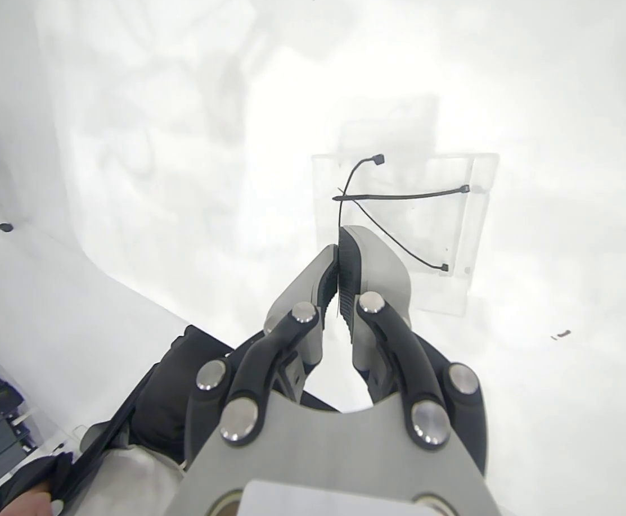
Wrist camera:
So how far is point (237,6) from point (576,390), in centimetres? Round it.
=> My estimate is 35 centimetres.
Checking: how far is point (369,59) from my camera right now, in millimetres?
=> I'd say 136 millimetres.
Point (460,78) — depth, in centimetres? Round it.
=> 12 centimetres, roughly.
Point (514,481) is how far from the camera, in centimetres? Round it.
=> Looks like 23 centimetres.
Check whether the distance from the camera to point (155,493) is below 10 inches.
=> No.
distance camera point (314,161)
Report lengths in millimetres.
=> Somewhere near 174 millimetres.
